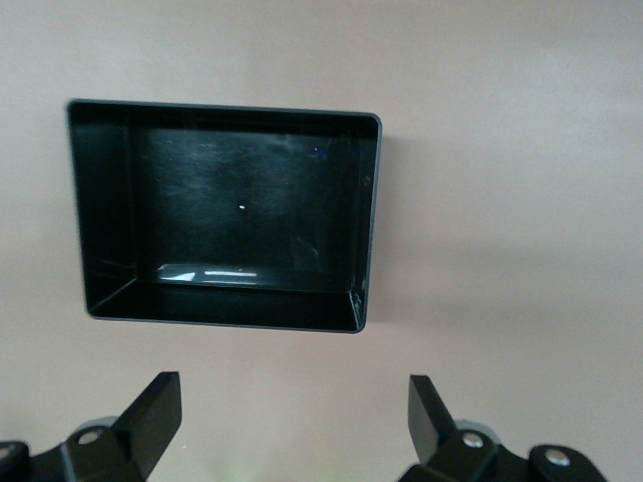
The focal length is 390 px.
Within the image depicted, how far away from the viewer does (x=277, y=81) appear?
18.59 inches

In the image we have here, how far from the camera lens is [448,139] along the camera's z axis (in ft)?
1.589

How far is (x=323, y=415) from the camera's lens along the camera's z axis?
1.916 feet

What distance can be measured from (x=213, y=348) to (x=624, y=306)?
581 mm

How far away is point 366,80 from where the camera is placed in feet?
1.542

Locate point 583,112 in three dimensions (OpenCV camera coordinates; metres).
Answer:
(0.319, -0.160, 0.474)

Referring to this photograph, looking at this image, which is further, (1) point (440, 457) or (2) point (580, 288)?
(2) point (580, 288)

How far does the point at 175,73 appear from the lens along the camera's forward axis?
47.3cm

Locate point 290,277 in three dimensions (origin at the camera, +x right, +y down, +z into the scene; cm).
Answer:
(-4.6, 4.8, 53.4)

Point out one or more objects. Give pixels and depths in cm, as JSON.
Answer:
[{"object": "glossy black box", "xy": [367, 231], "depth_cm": 43.8}]

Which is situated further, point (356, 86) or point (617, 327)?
point (617, 327)

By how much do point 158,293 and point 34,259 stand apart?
0.190 m

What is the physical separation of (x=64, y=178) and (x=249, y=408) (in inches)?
16.26

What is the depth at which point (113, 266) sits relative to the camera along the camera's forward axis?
491 millimetres

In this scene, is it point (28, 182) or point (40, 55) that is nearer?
point (40, 55)

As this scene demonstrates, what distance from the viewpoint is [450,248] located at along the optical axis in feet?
1.701

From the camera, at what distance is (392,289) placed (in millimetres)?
534

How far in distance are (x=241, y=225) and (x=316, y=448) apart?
365 mm
